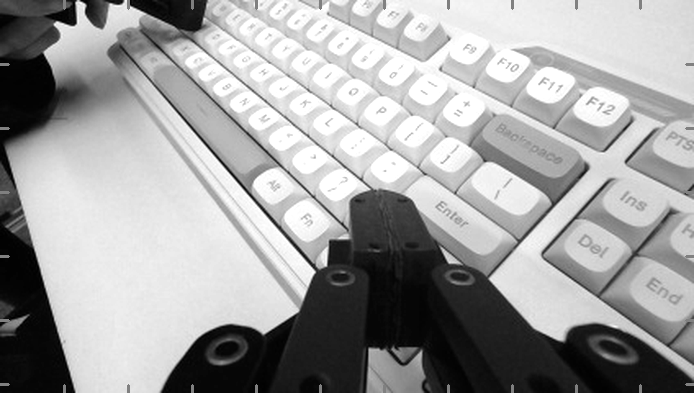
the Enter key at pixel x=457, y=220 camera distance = 12.3 cm
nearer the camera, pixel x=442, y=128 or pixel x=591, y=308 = pixel x=591, y=308
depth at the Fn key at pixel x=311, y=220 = 13.6 cm
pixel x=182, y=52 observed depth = 21.8 cm
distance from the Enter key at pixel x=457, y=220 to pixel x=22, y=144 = 30.2 cm
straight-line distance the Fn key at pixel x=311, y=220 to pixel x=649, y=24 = 21.3 cm
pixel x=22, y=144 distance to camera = 25.2 cm
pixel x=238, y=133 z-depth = 17.2 cm
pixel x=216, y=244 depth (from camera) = 17.3 cm
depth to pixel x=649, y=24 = 19.2 cm
